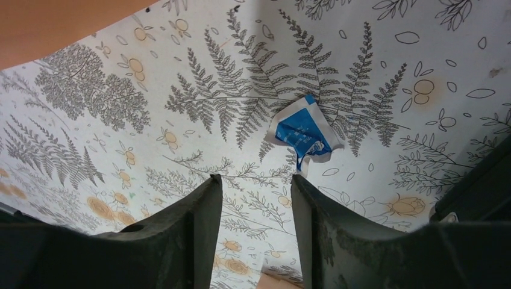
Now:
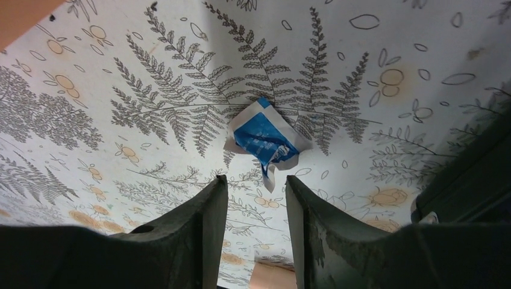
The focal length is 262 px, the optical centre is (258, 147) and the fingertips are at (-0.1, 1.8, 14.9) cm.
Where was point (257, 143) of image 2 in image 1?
[297, 136]
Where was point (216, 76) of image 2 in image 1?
[272, 72]
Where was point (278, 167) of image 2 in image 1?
[313, 159]
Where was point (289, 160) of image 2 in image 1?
[323, 155]
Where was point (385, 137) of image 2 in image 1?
[411, 143]
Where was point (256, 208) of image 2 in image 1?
[277, 208]
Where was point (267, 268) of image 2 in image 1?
[272, 281]
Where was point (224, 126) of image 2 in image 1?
[268, 120]
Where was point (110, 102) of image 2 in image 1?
[170, 87]
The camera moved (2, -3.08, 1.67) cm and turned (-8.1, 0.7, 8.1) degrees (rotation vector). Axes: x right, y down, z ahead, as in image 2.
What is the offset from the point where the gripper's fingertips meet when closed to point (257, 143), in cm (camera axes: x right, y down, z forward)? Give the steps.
Same point in image 1: (297, 136)
Lens distortion: small
Without the rotation = (297, 136) rotated by (8.1, -0.7, -8.1) degrees = (290, 93)
Parallax in y = 93 - 143 = -50 px
Pixels from centre = 93 - 147 = -54 px
Depth = (focal length * move down - pixels from centre * move ahead) / parallax = (262 * (-3.08) - (-54) * 1.67) / (-50) = (-806.96 - (-90.18)) / (-50) = -716.78 / (-50) = 14.3 cm
Right of the camera = (x - centre x) * depth / focal length = (257 - 258) * 14.3 / 262 = -0.1 cm
Down from the camera = (y - centre y) * depth / focal length = (143 - 147) * 14.3 / 262 = -0.2 cm
From the fingertips = (right, down, depth) - fingertips = (-0.1, -0.2, 14.3) - (-0.1, 1.8, 14.9) = (0.0, -2.0, -0.6) cm
Between the fingers? maybe
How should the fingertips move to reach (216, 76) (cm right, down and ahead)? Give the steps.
Same point in image 1: (272, 72)
Lens distortion: small
Without the rotation = (272, 72) rotated by (8.1, -0.7, -8.1) degrees = (255, 29)
Parallax in y = 29 - 76 = -47 px
Pixels from centre = 29 - 147 = -118 px
Depth = (focal length * move down - pixels from centre * move ahead) / parallax = (262 * (-3.08) - (-118) * 1.67) / (-47) = (-806.96 - (-197.06)) / (-47) = -609.9 / (-47) = 13.0 cm
Right of the camera = (x - centre x) * depth / focal length = (216 - 258) * 13.0 / 262 = -2.1 cm
Down from the camera = (y - centre y) * depth / focal length = (76 - 147) * 13.0 / 262 = -3.5 cm
From the fingertips = (right, down, depth) - fingertips = (-2.1, -3.5, 13.0) - (-0.1, 1.8, 14.9) = (-2.0, -5.3, -1.9) cm
Between the fingers? no
